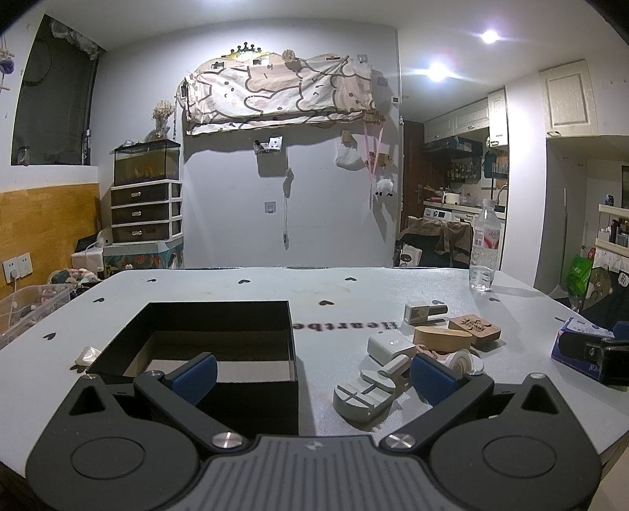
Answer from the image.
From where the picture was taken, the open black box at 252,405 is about 217 mm away.
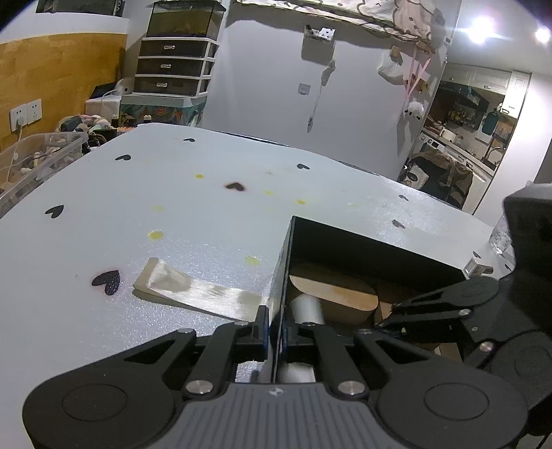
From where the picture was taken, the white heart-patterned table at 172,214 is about 288 mm away.
